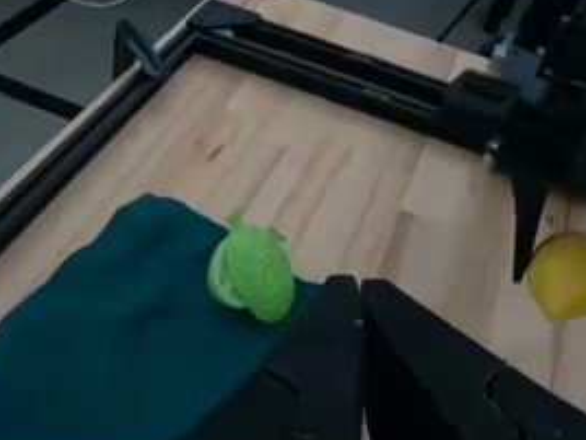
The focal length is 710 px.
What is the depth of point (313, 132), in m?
0.66
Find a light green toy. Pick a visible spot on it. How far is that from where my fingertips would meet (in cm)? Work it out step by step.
Where the fingertips would meet: at (361, 318), depth ≈ 11.0 cm
Light green toy: at (254, 270), depth ≈ 47.7 cm
Forward = object depth - fingertip depth = 47.7 - 11.0 = 36.7 cm
Right of the fingertips ≈ -3.7 cm
Down from the fingertips ≈ 3.2 cm
Straight-line distance = sqrt(forward^2 + right^2 + down^2) = sqrt(36.7^2 + (-3.7)^2 + 3.2^2) = 37.0 cm
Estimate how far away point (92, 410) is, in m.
0.41
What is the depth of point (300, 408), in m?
0.07
